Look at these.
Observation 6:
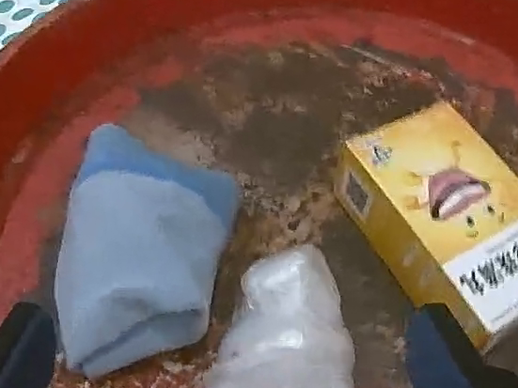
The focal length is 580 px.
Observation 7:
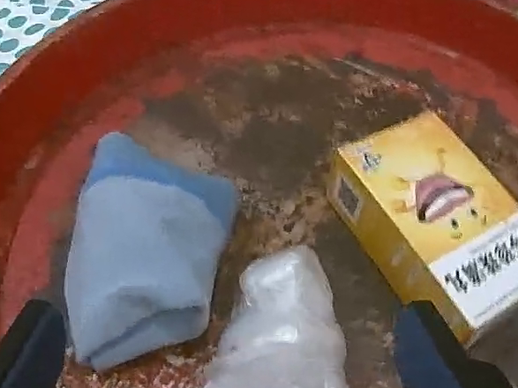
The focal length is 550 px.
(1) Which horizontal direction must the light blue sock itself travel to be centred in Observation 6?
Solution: Right.
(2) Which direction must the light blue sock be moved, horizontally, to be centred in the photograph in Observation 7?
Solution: Right.
